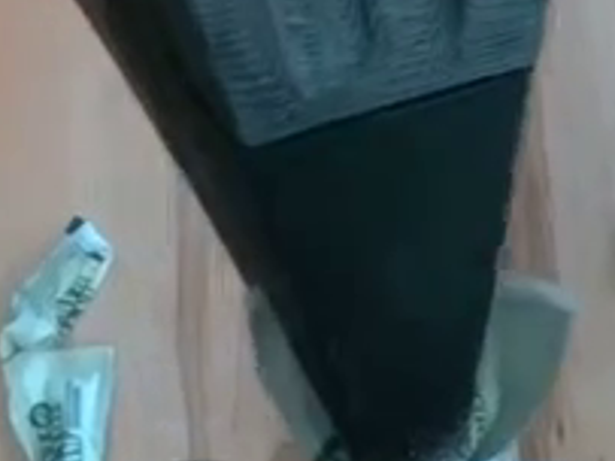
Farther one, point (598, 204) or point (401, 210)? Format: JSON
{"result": "point (598, 204)"}
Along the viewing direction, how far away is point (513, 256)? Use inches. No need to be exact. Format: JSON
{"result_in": 11}
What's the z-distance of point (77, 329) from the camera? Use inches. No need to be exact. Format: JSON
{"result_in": 12}
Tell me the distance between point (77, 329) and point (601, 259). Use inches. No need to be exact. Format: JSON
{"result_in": 6}
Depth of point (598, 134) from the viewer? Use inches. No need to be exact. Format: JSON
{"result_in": 12}
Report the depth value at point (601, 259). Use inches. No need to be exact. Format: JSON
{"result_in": 11}
